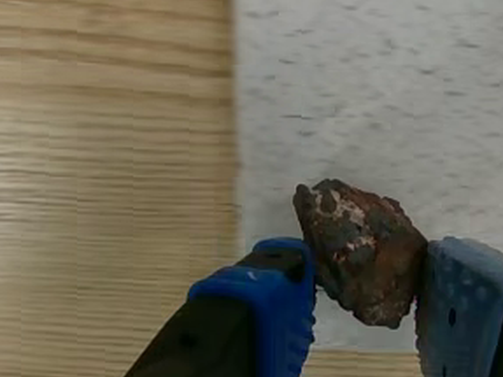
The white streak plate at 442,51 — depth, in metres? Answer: 0.107 m or so.
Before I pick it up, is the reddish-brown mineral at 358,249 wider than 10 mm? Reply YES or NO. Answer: YES
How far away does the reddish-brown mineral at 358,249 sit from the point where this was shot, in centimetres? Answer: It's 12.7 cm away.
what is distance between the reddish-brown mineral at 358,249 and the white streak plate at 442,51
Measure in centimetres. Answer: About 3.8 cm.
